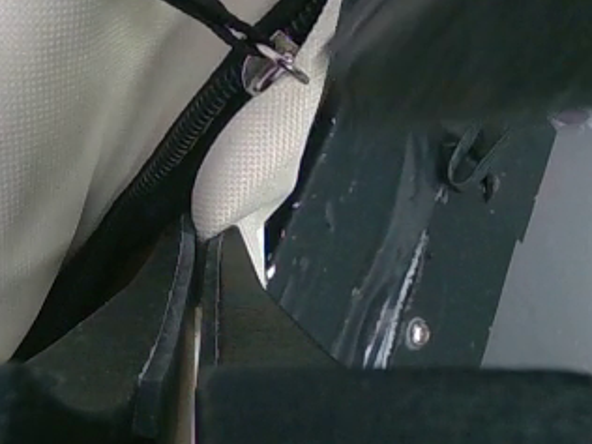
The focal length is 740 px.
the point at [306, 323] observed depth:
262 mm
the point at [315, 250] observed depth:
265 mm
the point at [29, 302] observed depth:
143 mm
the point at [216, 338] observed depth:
89 mm
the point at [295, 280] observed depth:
258 mm
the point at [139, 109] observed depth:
141 mm
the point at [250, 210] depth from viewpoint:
137 mm
